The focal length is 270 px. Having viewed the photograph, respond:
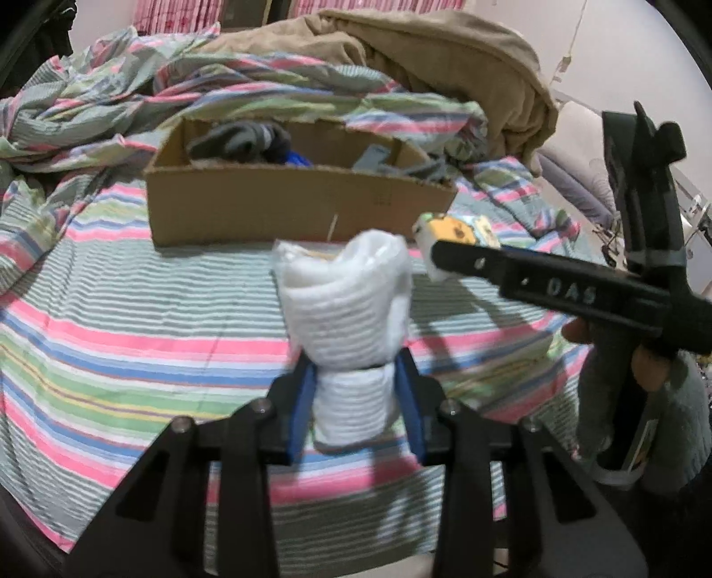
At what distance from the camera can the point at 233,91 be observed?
0.240m

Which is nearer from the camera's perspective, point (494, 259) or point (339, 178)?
point (494, 259)

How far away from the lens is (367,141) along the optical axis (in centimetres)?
27.8

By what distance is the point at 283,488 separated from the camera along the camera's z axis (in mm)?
102

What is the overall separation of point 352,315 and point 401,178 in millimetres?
139

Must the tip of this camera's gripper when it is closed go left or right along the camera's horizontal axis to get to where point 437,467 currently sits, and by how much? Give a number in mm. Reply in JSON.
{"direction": "right", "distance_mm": 48}

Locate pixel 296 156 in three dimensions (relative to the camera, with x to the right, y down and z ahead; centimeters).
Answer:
(-5.6, -12.9, 24.0)

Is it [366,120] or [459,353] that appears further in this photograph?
[366,120]

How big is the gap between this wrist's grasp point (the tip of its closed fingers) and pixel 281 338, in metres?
0.051

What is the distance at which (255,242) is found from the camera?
0.199 meters

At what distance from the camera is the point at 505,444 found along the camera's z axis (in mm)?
61

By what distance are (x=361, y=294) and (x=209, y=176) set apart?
0.125m

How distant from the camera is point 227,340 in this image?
0.146 m

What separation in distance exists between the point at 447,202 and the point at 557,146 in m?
1.346

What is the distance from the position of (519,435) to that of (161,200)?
8.49 inches

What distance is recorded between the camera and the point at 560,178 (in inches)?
34.67

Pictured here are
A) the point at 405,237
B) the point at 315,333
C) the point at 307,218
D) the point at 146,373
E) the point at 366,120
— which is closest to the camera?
the point at 315,333

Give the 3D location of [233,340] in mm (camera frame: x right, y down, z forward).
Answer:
(-70, 31, 148)

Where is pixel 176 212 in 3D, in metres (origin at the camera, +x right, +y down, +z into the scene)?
(-0.120, -0.051, 0.152)

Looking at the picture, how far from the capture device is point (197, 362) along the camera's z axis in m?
0.132

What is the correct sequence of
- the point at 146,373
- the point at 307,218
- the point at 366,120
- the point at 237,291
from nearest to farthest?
the point at 146,373, the point at 237,291, the point at 307,218, the point at 366,120

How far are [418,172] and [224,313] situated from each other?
0.596ft

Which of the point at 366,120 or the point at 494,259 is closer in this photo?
the point at 494,259

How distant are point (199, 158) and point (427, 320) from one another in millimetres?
200

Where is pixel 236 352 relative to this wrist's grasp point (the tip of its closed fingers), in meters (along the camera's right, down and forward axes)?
(-0.067, 0.002, 0.013)

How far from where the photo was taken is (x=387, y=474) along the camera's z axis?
0.388ft

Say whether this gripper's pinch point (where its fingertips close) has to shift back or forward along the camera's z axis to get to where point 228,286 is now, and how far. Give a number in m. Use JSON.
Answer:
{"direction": "forward", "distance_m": 0.038}
